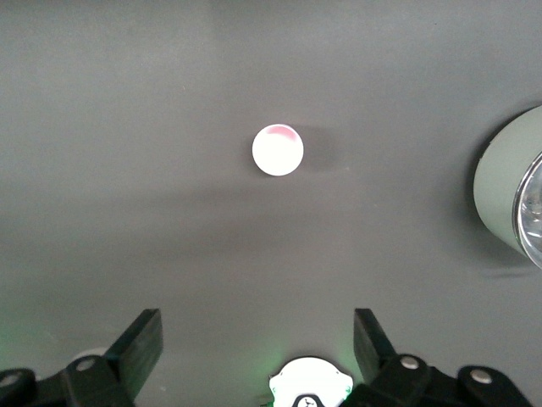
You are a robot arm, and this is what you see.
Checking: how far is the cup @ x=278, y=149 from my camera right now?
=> 54.9 cm.
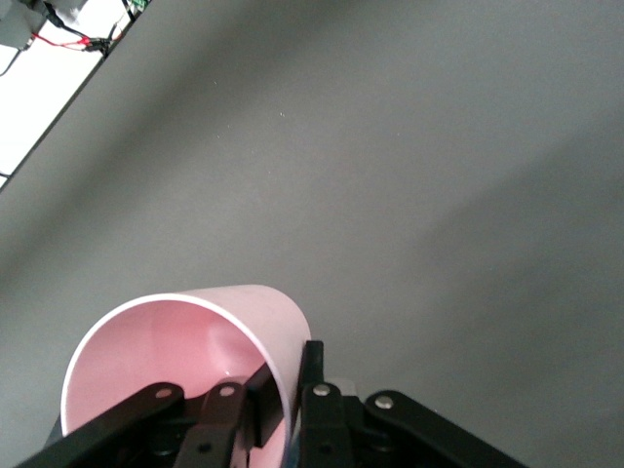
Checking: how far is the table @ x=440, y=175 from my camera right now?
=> 48.5 cm.
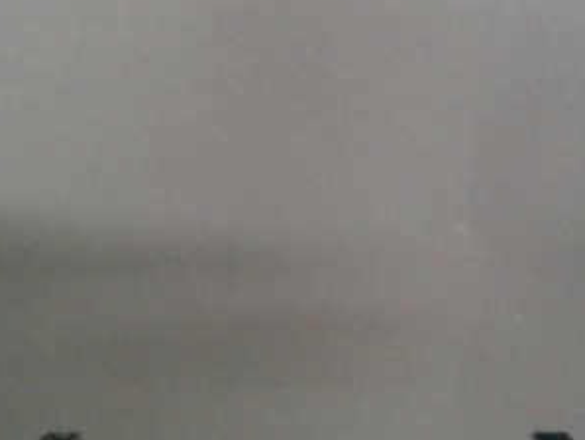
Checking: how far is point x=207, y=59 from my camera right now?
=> 58.0 cm.
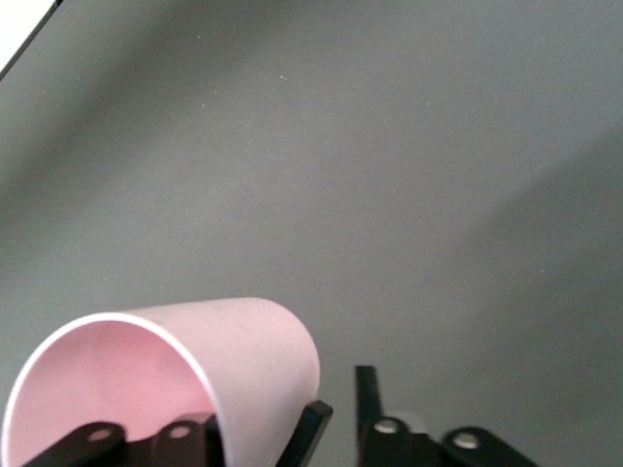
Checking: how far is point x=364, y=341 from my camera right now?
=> 54.1 cm.
